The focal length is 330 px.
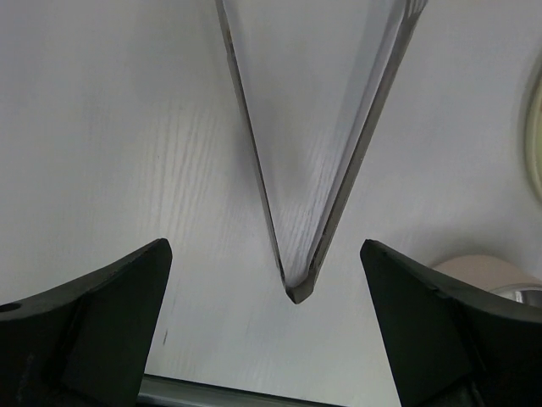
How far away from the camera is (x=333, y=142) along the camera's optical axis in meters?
0.243

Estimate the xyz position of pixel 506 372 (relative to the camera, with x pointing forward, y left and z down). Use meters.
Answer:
(0.062, -0.045, 0.032)

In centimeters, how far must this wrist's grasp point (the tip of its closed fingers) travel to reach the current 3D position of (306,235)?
11.7

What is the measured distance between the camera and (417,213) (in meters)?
0.261

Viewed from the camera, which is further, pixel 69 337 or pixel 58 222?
pixel 58 222

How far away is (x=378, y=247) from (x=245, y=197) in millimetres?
137

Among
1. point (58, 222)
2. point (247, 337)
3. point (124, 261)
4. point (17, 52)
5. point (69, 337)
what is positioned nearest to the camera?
point (69, 337)

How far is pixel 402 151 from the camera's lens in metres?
0.247

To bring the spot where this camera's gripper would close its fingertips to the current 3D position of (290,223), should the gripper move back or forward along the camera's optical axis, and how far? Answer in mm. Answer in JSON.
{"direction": "forward", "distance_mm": 110}

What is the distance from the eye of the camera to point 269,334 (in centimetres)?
28.6

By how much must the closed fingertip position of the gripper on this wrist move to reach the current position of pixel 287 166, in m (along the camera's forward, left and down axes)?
(0.098, -0.013, -0.049)

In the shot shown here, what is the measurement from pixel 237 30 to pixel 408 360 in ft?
0.704

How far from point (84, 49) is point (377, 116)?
0.682 ft

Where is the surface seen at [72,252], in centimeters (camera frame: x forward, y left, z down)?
(25.8, 15.8, 3.6)

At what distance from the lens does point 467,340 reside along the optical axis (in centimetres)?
7.3

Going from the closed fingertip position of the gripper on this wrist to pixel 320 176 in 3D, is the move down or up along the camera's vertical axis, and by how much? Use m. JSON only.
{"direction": "up", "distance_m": 0.042}

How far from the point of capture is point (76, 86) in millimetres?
226

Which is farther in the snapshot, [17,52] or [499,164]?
[499,164]

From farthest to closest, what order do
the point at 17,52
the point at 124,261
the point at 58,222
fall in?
the point at 58,222
the point at 17,52
the point at 124,261

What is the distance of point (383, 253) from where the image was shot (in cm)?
12.6

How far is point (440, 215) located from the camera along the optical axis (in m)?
0.263

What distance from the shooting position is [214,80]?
0.750 ft

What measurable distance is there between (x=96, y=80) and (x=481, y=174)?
29.2 centimetres

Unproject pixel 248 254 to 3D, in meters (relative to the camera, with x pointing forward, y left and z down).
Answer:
(0.265, 0.019, 0.039)

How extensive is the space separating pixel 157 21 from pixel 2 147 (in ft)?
0.470

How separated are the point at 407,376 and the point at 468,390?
32mm

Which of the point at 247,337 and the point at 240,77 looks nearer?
the point at 240,77
